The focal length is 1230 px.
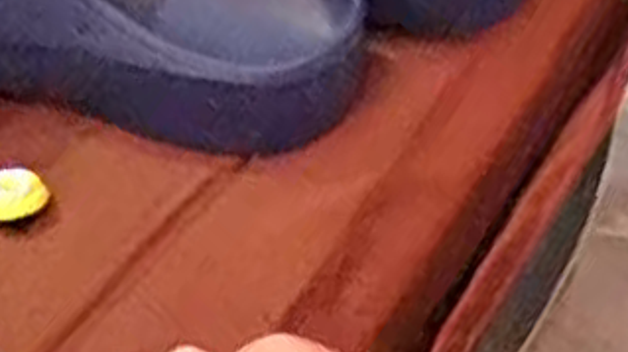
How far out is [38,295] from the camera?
417 mm

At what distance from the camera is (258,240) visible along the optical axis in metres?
0.430

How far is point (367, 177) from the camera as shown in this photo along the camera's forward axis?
45.3 centimetres

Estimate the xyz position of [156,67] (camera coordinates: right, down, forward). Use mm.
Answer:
(-55, -38, 434)

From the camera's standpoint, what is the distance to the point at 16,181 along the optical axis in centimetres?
42.8

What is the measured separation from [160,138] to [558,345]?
76.1cm

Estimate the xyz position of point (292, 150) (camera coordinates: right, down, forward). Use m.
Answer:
(-0.008, -0.009, 0.448)

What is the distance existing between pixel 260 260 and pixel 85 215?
0.065 meters

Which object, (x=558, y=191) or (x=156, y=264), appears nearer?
(x=156, y=264)

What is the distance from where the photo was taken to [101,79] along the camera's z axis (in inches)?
17.35

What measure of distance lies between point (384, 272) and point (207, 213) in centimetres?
6.7

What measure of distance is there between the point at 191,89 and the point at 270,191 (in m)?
0.046

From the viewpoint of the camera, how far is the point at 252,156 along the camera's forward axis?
44.7cm

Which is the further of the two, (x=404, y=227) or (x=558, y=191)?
(x=558, y=191)

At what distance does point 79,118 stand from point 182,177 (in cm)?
4.5

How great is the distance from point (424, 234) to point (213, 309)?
91 millimetres

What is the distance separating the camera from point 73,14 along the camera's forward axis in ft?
1.416

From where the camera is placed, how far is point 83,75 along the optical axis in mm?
441

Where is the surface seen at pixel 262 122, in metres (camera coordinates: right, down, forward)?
(-0.018, -0.019, 0.440)

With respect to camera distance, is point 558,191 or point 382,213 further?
point 558,191

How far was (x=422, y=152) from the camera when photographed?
47.0cm
